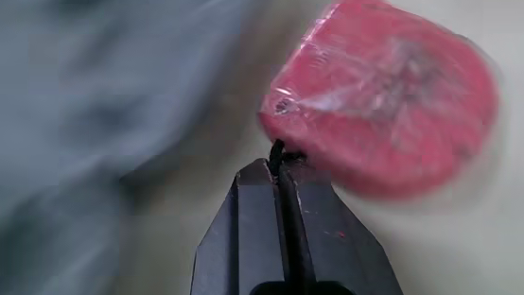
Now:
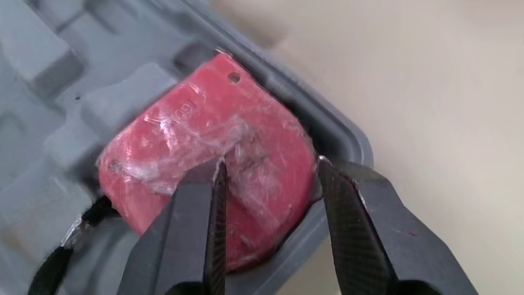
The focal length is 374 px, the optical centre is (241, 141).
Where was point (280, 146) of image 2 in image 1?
moved
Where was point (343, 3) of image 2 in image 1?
out of view
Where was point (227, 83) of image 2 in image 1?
moved
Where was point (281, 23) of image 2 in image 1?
out of view
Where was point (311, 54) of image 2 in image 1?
out of view
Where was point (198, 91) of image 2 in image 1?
moved
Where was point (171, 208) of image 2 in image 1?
on the gripper
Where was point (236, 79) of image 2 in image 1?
moved
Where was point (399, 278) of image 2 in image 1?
on the gripper
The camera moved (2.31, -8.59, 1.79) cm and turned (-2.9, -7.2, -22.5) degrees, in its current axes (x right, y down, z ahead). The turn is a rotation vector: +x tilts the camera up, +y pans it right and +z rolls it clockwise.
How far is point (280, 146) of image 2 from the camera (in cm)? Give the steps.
In image 1: it moved, so can't triangulate
Depth ≈ 10.7 cm
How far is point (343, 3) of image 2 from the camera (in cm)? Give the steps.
In image 1: out of view, so can't triangulate
Depth ≈ 14.5 cm
